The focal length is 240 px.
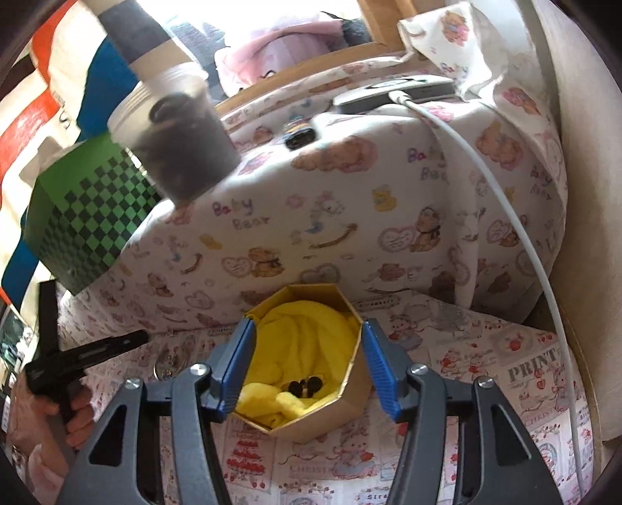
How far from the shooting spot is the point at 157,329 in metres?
0.298

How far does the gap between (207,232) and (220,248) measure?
0.018m

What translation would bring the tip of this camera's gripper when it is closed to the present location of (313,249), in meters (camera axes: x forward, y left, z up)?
(0.047, -0.002, 0.046)

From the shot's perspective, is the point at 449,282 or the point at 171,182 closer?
the point at 171,182

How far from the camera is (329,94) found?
0.186 meters

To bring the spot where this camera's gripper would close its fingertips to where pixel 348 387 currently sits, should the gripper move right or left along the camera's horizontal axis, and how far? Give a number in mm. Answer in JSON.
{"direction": "right", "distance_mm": 21}

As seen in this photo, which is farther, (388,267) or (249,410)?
(388,267)

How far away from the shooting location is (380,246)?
169 millimetres

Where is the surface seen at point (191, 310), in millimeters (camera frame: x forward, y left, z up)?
(250, 137, -56)

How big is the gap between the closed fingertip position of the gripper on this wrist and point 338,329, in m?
0.042

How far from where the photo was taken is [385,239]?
0.542 feet

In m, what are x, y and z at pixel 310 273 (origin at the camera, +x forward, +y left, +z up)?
(0.199, -0.001, -0.009)

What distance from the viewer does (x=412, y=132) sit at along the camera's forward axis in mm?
114

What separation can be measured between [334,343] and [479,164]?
14.0 centimetres

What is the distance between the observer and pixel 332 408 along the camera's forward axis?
0.380ft

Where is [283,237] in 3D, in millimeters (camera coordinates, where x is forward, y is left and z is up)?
(167, 18, 18)

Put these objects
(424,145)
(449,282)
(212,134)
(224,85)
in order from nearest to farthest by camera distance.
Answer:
1. (424,145)
2. (212,134)
3. (449,282)
4. (224,85)

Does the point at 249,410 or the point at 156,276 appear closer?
the point at 249,410

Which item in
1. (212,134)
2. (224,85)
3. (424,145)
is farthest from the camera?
(224,85)

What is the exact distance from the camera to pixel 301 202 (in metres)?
0.146

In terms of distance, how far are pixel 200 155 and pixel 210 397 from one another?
163 mm

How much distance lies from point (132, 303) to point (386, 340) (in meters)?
0.315

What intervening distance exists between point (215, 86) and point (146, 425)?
1.461 feet

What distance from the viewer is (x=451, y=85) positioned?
4.50 inches

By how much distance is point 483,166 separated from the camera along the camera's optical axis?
77 millimetres

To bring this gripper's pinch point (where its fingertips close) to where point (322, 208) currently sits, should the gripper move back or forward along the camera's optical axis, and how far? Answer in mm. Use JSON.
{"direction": "forward", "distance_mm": 19}

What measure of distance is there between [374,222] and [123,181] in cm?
27.9
